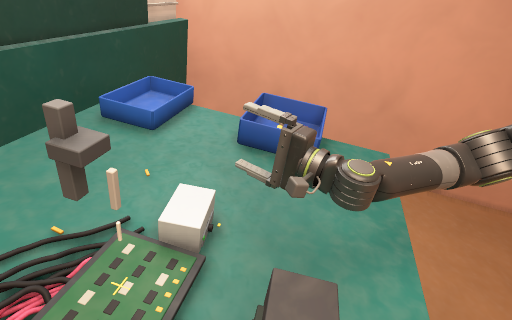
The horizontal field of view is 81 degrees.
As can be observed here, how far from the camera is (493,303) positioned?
4.945ft

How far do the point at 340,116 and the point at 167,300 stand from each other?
200.1 cm

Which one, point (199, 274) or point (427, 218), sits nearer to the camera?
point (199, 274)

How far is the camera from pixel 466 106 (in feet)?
6.50

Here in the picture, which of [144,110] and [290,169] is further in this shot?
[144,110]

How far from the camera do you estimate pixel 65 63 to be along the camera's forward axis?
988mm

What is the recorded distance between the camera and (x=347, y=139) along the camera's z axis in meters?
2.31

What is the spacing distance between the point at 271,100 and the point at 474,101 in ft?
5.16

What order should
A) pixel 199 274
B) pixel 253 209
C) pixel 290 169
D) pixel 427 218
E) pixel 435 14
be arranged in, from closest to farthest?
pixel 290 169 → pixel 199 274 → pixel 253 209 → pixel 435 14 → pixel 427 218

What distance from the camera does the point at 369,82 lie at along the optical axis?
6.791 ft

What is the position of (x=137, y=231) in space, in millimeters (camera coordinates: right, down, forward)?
(-235, 142, 596)

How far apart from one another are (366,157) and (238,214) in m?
0.56

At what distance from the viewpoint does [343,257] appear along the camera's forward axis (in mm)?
630

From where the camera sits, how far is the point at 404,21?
72.86 inches

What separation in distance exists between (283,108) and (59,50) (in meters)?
0.78

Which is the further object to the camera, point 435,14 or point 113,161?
point 435,14

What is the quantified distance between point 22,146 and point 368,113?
200.9 centimetres

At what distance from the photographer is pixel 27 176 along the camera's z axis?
0.70 metres

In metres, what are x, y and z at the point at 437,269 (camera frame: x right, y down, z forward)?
(0.996, 0.601, 1.647)

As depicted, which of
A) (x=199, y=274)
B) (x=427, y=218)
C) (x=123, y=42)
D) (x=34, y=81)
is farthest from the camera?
(x=427, y=218)

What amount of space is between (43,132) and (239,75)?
1.61 m

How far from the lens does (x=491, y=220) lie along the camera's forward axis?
2121mm

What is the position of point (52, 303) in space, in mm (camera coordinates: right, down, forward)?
(-300, 211, 442)
